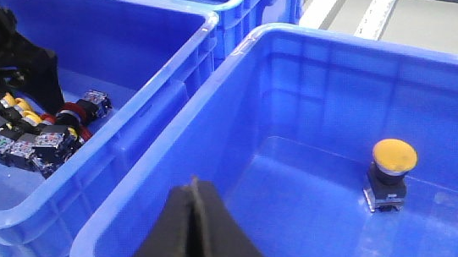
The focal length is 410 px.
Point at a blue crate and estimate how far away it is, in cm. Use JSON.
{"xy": [282, 128], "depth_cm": 48.1}
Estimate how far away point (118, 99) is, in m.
0.572
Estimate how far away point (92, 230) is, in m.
0.247
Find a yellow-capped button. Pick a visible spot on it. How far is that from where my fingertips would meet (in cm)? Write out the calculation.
Where the fingertips would meet: at (193, 215), depth ≈ 11.7 cm
Yellow-capped button: at (394, 155), depth ≈ 36.8 cm
Ahead = object depth - fingertip depth = 36.8 - 11.7 = 25.1 cm
Right of the fingertips ≈ 17.9 cm
Down from the fingertips ≈ 1.5 cm
Distance = √(ahead² + right² + down²) = √(25.1² + 17.9² + 1.5²) = 30.9 cm
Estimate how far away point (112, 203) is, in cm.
26.4
